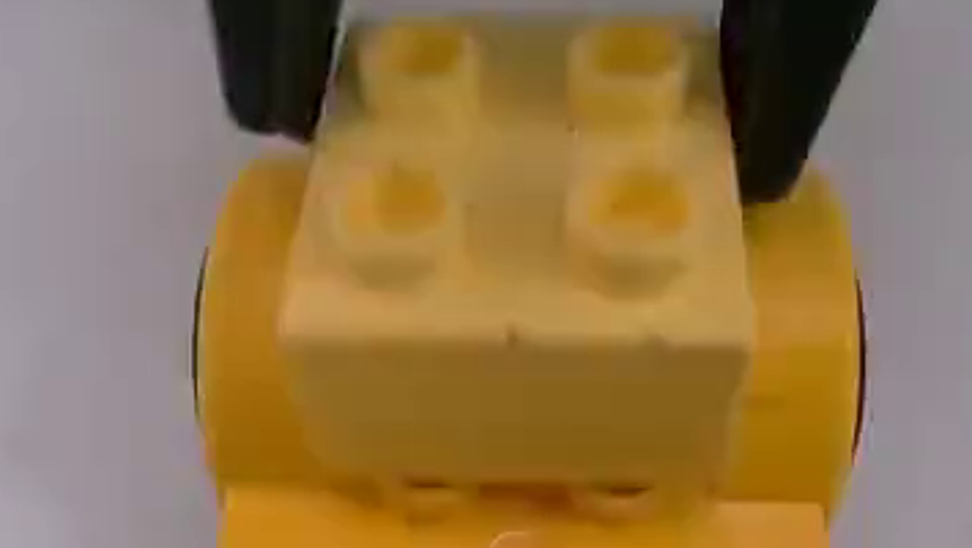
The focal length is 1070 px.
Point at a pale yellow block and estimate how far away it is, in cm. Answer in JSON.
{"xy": [518, 305], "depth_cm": 7.1}
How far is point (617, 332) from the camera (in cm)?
7.0
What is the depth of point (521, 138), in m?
0.08
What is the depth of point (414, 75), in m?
0.09
